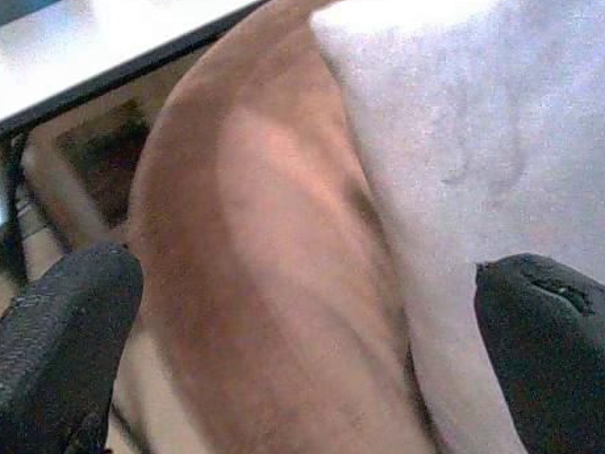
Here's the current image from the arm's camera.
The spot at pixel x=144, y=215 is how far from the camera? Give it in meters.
It's about 0.435m away.
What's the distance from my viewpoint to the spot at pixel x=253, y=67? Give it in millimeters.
Somewhere near 516mm.
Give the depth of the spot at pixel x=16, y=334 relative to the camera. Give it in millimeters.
The depth is 63mm.
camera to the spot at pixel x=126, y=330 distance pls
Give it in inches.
It's 3.7in away.
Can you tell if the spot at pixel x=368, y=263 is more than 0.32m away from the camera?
Yep.
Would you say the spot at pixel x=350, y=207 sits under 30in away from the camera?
Yep.
